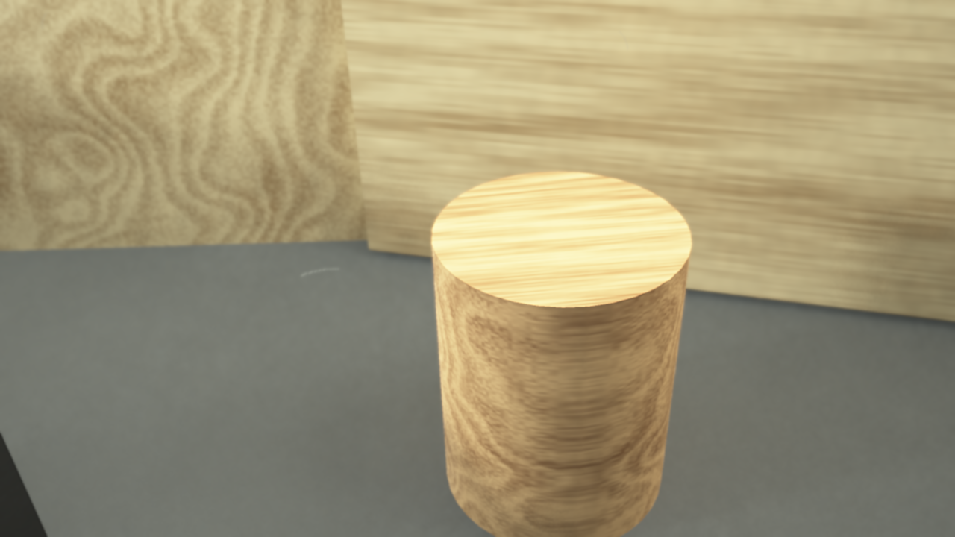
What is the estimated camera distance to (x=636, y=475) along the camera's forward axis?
0.644 ft

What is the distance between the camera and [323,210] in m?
0.312

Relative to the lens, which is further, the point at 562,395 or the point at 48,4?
the point at 48,4

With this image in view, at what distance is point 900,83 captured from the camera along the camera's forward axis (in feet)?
0.759

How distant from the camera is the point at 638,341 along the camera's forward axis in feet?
0.566

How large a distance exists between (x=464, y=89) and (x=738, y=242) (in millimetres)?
96

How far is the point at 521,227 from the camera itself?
187 millimetres

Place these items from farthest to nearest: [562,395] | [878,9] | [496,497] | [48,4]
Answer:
[48,4] > [878,9] > [496,497] > [562,395]

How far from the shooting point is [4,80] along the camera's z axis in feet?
0.929

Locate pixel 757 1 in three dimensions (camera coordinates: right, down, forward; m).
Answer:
(0.073, -0.070, 0.229)

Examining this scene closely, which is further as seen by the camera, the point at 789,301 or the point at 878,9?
the point at 789,301

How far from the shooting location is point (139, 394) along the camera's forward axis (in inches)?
9.90

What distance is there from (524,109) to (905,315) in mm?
133

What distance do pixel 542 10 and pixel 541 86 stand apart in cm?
2.2

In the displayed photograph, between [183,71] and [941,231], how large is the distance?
0.775 feet

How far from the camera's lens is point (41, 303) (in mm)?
290

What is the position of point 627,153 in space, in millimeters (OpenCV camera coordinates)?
(45, -35, 262)
